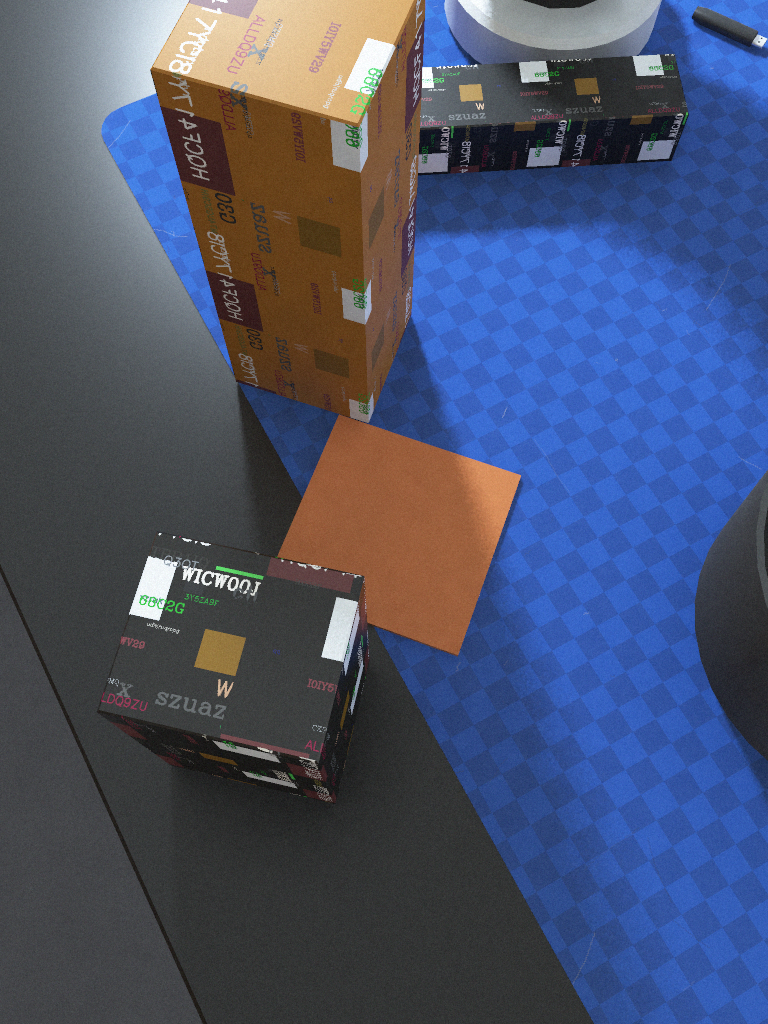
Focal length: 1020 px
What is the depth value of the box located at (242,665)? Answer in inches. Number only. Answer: 13.7
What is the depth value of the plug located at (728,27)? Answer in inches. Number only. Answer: 24.3
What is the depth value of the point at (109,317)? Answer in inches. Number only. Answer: 21.7
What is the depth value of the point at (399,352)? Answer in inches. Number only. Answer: 21.4
